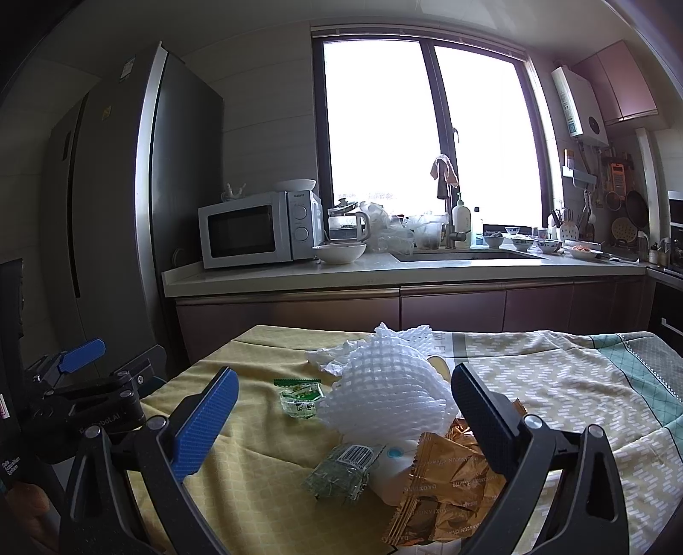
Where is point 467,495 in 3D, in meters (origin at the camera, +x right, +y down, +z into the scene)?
(0.082, 0.133, 0.121)

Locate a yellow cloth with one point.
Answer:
(256,448)

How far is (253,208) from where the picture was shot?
85.2 centimetres

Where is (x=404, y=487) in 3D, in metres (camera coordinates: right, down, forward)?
(0.041, 0.127, 0.136)

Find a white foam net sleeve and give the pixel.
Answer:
(384, 384)

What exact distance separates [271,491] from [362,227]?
3.597ft

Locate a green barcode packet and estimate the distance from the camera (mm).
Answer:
(346,470), 148 mm

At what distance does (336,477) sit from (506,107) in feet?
6.331

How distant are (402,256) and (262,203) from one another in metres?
0.583

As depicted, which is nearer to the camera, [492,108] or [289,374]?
[289,374]

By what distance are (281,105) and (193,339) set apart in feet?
3.893

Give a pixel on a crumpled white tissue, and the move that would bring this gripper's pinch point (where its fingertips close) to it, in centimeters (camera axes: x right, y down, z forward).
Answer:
[331, 357], offset (-1.8, 5.3, 24.8)

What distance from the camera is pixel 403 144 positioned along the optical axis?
121.6 centimetres

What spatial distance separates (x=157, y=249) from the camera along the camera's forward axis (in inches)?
27.85

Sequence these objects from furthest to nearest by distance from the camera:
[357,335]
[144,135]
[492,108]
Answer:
[492,108]
[144,135]
[357,335]

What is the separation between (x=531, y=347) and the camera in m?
0.347

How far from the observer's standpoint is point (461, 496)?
0.400 ft

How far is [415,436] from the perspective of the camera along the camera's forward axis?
0.554 ft

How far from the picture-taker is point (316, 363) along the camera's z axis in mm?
376

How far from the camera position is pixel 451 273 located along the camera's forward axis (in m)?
0.685

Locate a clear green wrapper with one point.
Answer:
[301, 397]

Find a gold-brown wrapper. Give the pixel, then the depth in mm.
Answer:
(448, 487), 129 mm

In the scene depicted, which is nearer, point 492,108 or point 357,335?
point 357,335
